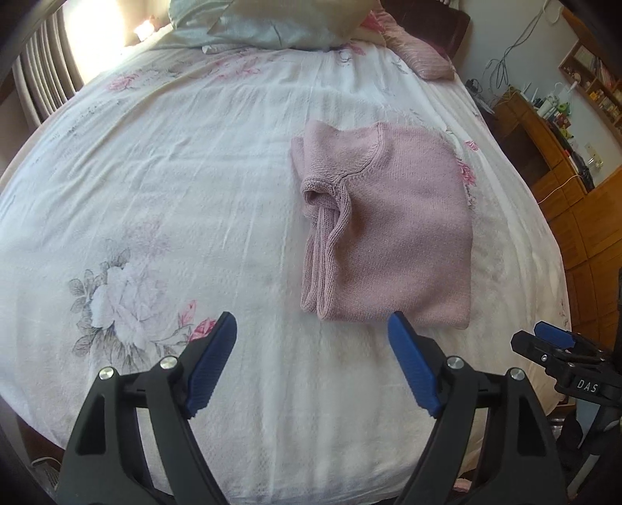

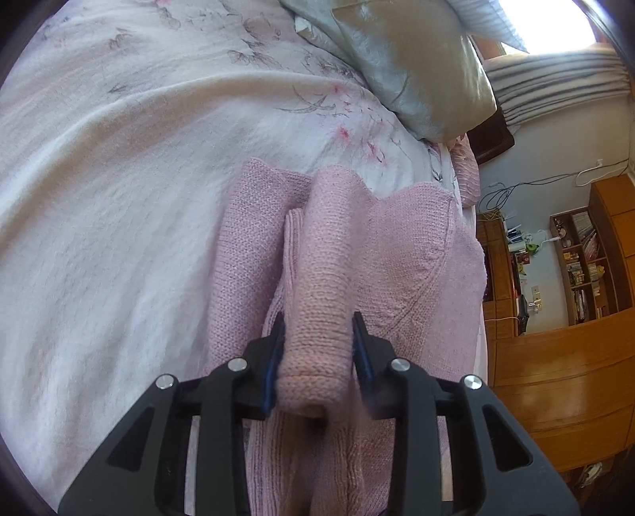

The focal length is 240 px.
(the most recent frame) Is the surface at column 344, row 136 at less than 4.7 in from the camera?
No.

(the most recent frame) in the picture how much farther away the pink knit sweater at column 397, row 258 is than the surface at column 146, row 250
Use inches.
Approximately 2.3 in.

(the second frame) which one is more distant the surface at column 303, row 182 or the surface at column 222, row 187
The surface at column 303, row 182.

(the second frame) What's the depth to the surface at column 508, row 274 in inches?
Approximately 63.1 in.

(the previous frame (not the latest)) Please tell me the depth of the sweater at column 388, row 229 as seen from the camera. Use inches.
Approximately 9.9 in.

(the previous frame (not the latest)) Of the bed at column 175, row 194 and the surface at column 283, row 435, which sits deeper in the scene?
The bed at column 175, row 194.

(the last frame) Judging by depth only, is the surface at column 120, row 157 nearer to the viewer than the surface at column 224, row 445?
No.

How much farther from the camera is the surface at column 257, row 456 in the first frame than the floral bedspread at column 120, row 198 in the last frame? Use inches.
3.6 in.

